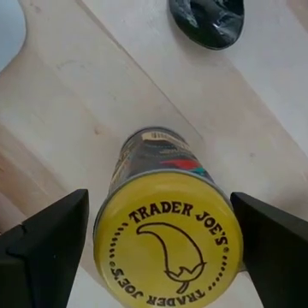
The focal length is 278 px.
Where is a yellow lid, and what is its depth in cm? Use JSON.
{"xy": [168, 244], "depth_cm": 8.3}
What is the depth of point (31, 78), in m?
0.18
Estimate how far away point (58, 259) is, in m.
0.07
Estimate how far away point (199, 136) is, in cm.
18.5
